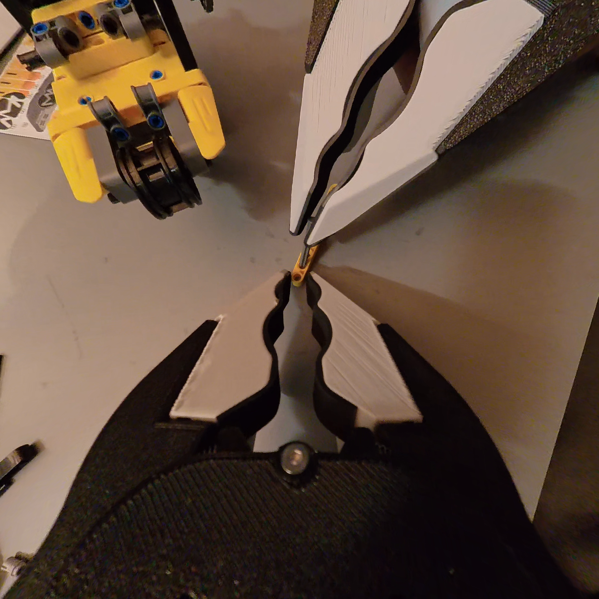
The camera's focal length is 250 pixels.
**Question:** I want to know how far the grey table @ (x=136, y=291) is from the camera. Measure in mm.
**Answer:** 165 mm

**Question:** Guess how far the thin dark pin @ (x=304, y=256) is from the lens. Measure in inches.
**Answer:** 5.9 in

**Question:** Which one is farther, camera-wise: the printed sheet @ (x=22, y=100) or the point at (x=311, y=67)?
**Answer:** The printed sheet @ (x=22, y=100)

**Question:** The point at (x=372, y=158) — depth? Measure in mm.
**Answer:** 100 mm

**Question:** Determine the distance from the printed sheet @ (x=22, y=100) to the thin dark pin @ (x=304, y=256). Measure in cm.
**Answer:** 29.1 cm

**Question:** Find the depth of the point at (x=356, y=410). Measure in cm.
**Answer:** 6.6 cm

